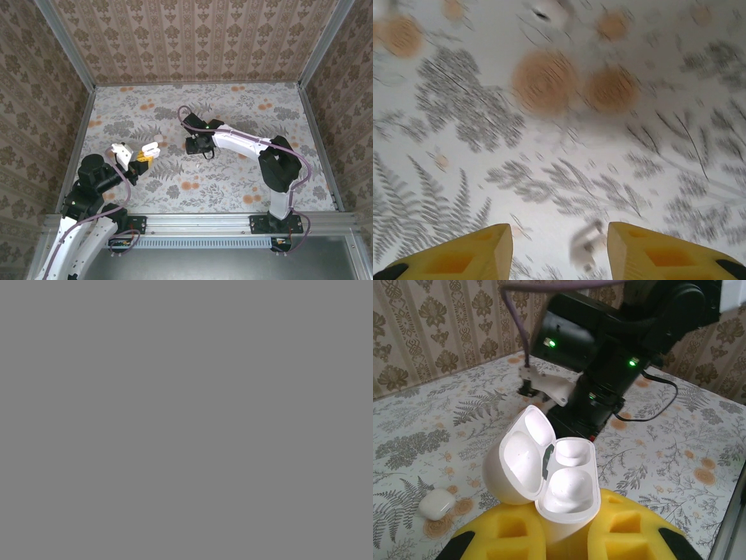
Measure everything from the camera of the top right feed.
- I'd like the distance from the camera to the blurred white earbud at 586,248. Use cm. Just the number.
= 16.9
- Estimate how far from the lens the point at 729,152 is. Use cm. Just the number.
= 14.7
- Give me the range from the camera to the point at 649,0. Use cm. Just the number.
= 14.3
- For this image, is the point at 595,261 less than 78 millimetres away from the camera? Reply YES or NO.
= NO
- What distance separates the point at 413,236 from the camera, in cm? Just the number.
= 19.1
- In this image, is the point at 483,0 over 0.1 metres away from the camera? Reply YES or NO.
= YES
